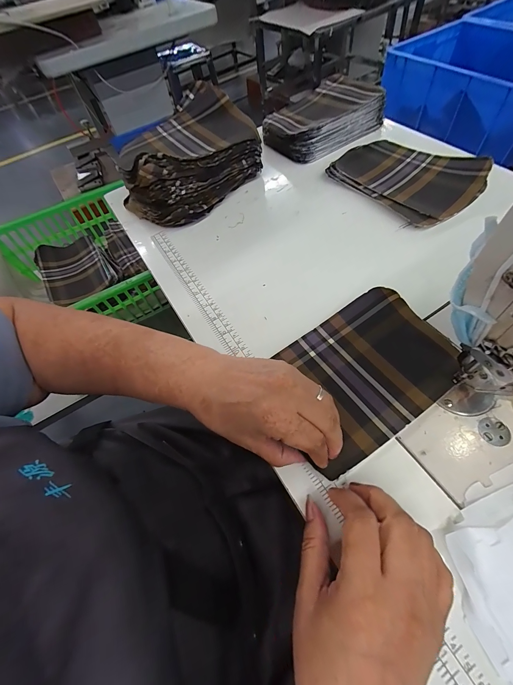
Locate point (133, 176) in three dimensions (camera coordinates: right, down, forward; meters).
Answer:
(-0.169, -0.228, 0.396)

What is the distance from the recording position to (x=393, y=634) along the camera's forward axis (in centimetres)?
15.1

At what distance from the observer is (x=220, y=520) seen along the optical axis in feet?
1.148

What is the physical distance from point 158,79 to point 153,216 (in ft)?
5.123

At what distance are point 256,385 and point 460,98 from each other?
111.4cm

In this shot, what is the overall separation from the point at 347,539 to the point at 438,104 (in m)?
1.220

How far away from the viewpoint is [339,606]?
0.161m

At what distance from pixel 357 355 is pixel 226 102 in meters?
0.467

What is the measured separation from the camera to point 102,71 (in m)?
1.188

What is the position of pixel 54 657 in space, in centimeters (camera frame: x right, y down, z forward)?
(-9.6, 15.0, 13.7)

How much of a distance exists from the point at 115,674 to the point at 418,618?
6.45 inches

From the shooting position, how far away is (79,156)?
2004 mm

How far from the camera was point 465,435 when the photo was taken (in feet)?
0.839

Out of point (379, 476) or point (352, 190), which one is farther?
point (352, 190)

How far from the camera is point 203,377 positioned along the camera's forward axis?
232 millimetres

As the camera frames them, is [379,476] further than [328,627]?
Yes

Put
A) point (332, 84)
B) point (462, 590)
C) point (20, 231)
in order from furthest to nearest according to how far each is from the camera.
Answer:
point (20, 231)
point (332, 84)
point (462, 590)

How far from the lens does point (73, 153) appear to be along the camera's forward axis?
2.062m

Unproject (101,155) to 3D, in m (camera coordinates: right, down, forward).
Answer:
(-1.052, -1.271, 1.950)

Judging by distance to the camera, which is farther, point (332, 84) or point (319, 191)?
point (332, 84)

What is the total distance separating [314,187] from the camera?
47.7cm

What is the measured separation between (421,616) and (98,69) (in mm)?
1825

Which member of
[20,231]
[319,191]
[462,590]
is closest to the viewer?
[462,590]
